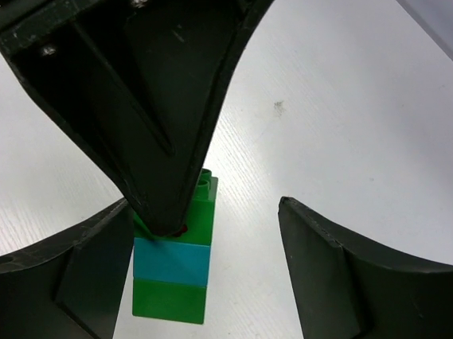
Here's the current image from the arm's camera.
- Looking at this picture, how long is the green brick at [173, 301] (inches)?
- approximately 1.2 in
- Say the depth of the green brick at [173, 301]. Use inches.
- approximately 5.3 in
